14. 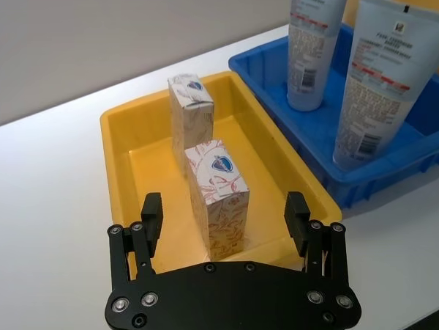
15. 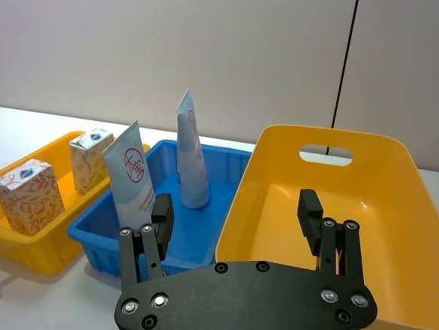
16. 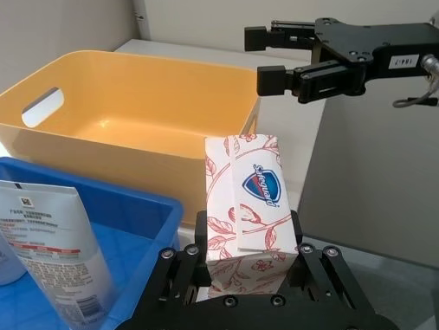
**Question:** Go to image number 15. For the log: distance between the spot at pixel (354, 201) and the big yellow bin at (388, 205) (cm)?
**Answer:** 5.2 centimeters

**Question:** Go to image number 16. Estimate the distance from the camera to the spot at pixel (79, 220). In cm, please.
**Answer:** 21.2 centimeters

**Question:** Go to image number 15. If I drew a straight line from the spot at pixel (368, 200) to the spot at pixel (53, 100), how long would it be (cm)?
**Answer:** 73.9 centimeters

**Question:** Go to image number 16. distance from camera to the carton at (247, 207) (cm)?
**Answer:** 14.6 centimeters

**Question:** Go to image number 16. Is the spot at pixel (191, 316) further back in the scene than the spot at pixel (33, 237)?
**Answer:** no

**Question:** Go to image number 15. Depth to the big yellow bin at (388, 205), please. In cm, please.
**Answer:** 37.0 centimeters

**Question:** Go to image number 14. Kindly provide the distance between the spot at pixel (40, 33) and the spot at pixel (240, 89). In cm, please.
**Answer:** 27.9 centimeters

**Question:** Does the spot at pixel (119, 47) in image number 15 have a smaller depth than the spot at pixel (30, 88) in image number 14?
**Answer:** no

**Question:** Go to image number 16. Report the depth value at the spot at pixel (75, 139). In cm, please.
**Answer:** 32.9 centimeters

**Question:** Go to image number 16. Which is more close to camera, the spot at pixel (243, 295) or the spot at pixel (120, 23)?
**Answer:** the spot at pixel (243, 295)

